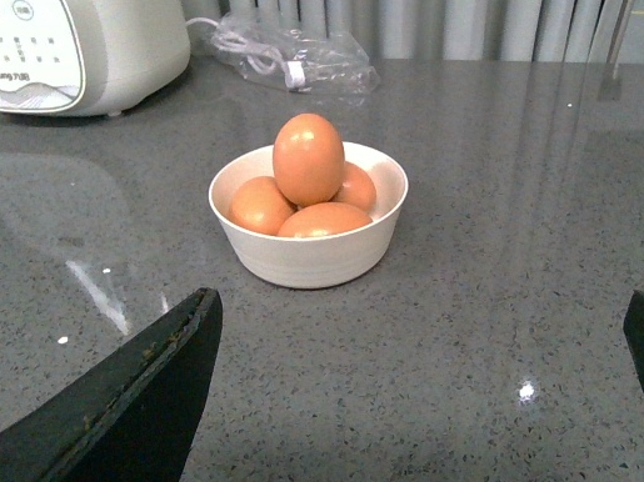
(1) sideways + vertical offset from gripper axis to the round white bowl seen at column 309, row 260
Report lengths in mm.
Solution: left 43 mm, then down 93 mm
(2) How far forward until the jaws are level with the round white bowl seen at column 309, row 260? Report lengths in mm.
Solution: 135 mm
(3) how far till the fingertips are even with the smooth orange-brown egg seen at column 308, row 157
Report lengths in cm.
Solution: 17.8 cm
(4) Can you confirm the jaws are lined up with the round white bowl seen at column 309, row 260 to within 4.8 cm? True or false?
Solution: false
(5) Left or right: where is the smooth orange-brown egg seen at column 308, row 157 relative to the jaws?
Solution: left
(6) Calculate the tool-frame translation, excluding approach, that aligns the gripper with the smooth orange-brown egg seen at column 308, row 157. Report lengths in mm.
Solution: left 46 mm, then down 54 mm
